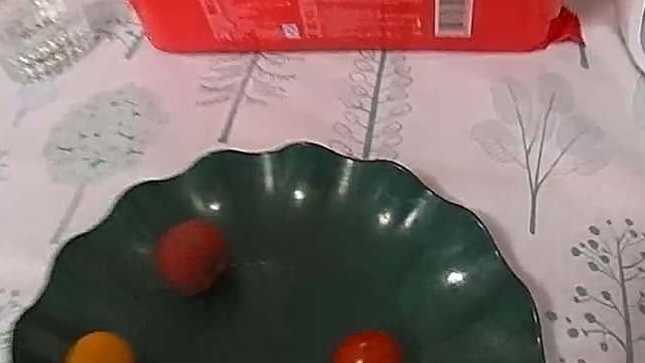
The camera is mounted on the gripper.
With x growing to the right, is centre_x minus the dark green scalloped plate at (435, 229)'s x greater than zero?
=> No
Which side of the strawberry at (190, 253), left or right in the image, would need padding to protect it from a sideways knock against the cherry tomato at (368, 362)?
=> Right
After a pan to centre the strawberry at (190, 253) that goes twice as far as needed, on which side of centre does the strawberry at (190, 253) end up, right or left?
=> Right
